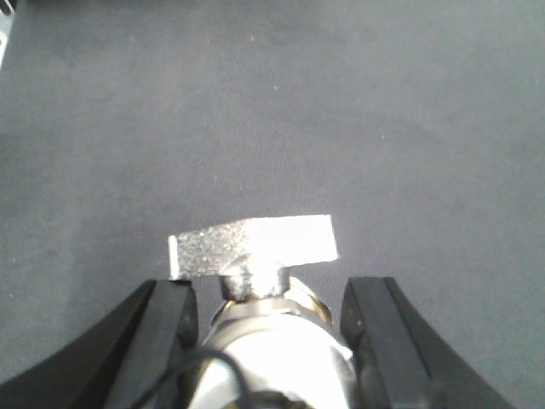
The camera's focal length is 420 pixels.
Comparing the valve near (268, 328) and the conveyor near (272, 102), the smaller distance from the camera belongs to the valve.
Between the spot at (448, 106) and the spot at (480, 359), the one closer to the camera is the spot at (480, 359).
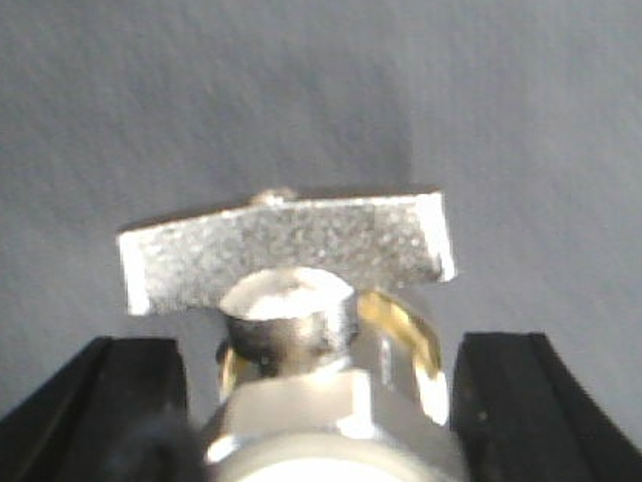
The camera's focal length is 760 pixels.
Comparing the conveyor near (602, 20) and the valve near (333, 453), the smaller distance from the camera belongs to the valve.
